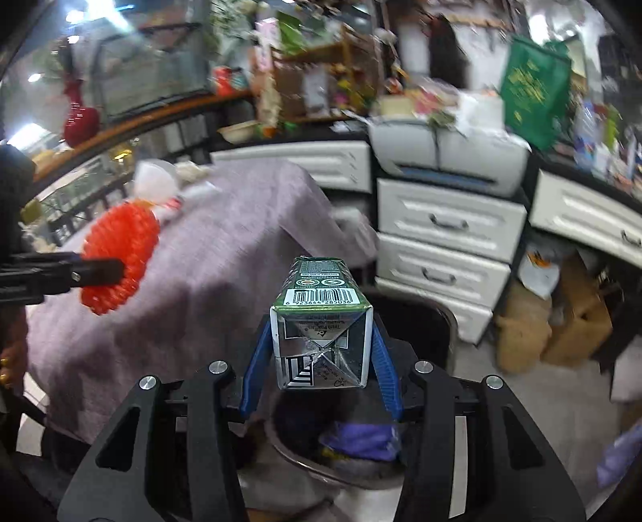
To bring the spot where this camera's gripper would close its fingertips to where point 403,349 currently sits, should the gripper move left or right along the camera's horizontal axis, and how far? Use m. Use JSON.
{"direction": "right", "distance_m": 0.031}

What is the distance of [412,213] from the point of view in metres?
0.67

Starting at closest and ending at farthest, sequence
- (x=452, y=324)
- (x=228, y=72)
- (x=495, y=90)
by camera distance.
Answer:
(x=452, y=324), (x=495, y=90), (x=228, y=72)

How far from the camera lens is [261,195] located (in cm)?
37.7

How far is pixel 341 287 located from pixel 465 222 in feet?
2.00

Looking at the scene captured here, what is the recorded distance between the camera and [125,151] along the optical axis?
106.8 cm

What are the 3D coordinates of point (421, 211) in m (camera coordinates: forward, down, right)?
(0.650, -0.137, 0.280)

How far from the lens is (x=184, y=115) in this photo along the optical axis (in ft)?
3.17

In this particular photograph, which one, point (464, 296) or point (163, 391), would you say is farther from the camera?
point (464, 296)

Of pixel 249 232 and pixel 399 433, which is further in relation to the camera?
pixel 399 433

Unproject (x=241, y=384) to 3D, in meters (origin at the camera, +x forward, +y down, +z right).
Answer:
(0.073, 0.042, -0.027)

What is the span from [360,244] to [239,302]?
0.60 m

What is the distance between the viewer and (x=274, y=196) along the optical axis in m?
0.36

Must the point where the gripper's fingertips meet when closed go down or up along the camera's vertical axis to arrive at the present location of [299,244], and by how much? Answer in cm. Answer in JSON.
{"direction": "up", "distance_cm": 5.7}

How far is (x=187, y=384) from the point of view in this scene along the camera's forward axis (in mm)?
70

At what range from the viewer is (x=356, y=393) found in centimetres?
53.4

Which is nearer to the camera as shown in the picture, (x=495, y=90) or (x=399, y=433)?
(x=399, y=433)

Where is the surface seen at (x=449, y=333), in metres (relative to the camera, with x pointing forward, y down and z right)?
(0.317, 0.108, 0.186)

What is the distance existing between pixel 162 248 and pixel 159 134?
1.53 m

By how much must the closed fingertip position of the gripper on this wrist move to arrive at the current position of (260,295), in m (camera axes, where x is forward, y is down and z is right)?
(0.138, 0.002, -0.070)

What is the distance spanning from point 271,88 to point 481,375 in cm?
128.1

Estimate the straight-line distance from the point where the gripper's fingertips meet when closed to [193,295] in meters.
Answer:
0.14

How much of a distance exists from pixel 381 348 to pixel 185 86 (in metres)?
1.69

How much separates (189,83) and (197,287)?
1.58 meters

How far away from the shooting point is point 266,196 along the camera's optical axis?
370 mm

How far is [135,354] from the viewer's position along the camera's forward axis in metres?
0.17

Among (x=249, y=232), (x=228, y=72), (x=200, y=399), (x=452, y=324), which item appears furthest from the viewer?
(x=228, y=72)
